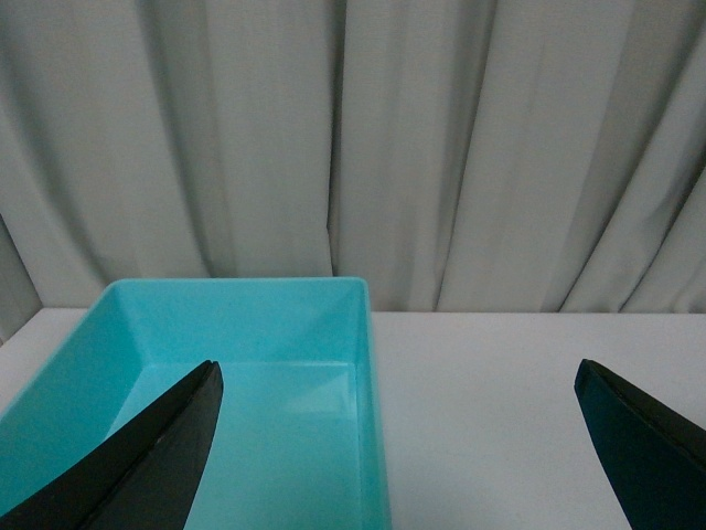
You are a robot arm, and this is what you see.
The camera is separated from the spot at 339,247 by 48.7 cm.
When the spot at 513,110 and the spot at 438,305 are compared by camera distance, the farther is the spot at 438,305.
Along the camera's viewing axis, the spot at 577,308 is 54.2 cm out.
From where the picture was taken, the spot at 292,136 is about 40.7 cm away.
The camera is separated from the spot at 513,98 by 38.5 cm.
Relative to the camera, the spot at 166,380 sits at a depth of 43.7 cm.
